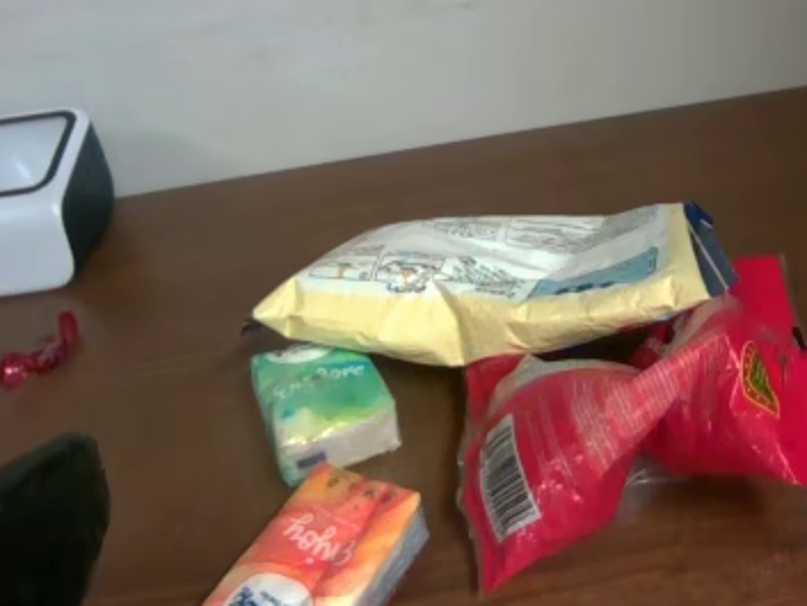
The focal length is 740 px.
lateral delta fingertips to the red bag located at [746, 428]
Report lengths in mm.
96 millimetres to the right, approximately.
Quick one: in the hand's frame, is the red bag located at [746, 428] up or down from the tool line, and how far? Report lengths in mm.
Shift 105 millimetres down.
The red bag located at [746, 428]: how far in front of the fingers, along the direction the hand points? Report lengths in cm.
Something like 12.7 centimetres.
